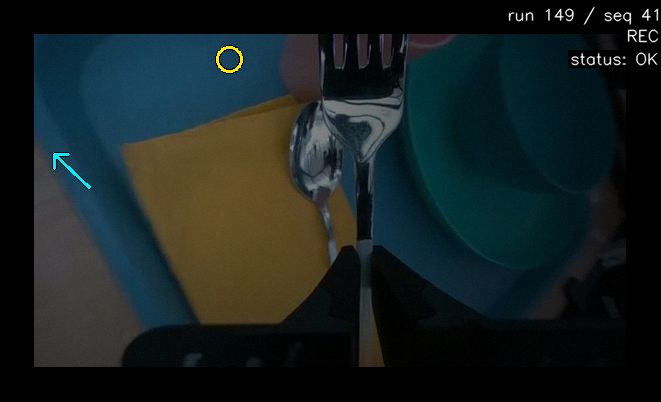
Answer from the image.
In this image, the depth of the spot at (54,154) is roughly 6 inches.
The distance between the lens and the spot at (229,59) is 8 inches.
